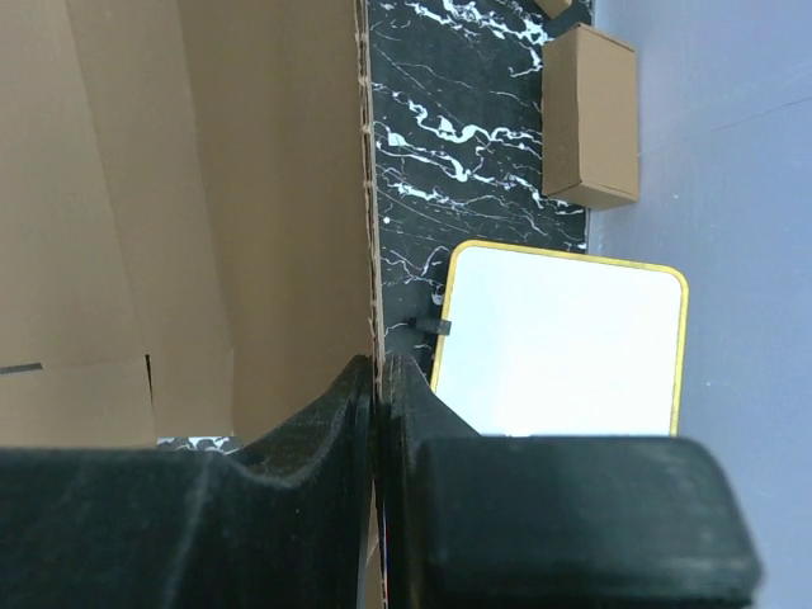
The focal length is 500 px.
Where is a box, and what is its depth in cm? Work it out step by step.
Pixel: (590, 69)
Opposite edges: (589, 27), (591, 207)
Apparent size = √((591 - 589)² + (207 - 27)²) = 180 px
Real size ≈ 19.4 cm
Distance = focal length × real size / apparent size = 500 × 19.4 / 180 = 53.9 cm
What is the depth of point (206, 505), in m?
0.037
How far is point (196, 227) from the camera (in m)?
0.313
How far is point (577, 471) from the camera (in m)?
0.032
